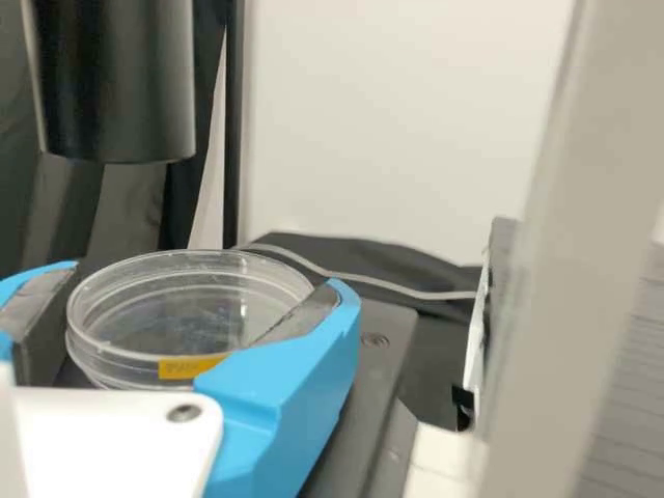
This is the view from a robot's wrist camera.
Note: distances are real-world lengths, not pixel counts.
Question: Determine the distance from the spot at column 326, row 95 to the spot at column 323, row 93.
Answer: around 0.3 inches

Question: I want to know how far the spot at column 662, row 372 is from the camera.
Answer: around 9.4 inches

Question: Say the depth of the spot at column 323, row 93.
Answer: around 32.8 inches

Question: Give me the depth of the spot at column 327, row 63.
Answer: around 32.0 inches

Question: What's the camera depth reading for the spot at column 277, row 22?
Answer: around 32.2 inches

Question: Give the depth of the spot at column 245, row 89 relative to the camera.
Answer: around 34.7 inches

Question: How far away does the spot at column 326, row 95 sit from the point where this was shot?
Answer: around 32.8 inches

